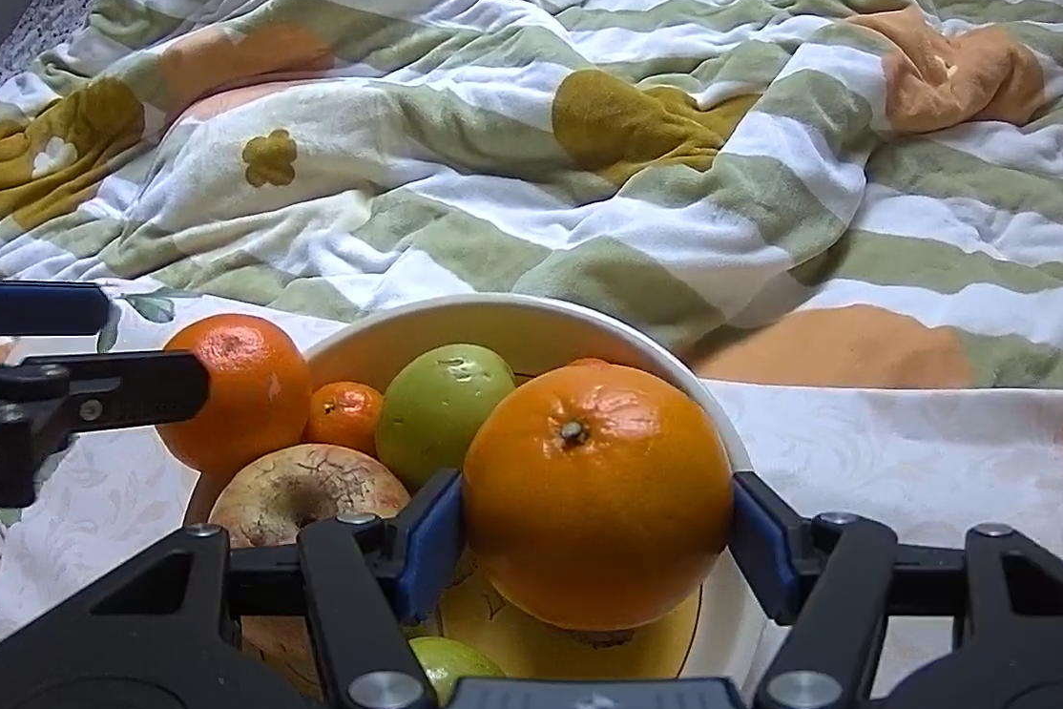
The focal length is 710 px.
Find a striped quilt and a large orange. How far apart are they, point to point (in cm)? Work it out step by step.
Striped quilt: pixel (807, 149), depth ≈ 53.2 cm
Large orange: pixel (594, 471), depth ≈ 11.2 cm
Offset in the image plane ≈ 23.0 cm
Depth offset = 53.2 - 11.2 = 42.0 cm
Straight-line distance = √(offset in the image plane² + depth offset²) = √(23.0² + 42.0²) = 47.9 cm
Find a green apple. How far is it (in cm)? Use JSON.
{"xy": [441, 398], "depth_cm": 21.2}
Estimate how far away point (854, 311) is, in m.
0.463
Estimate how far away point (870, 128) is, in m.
0.581
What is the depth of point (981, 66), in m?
0.613
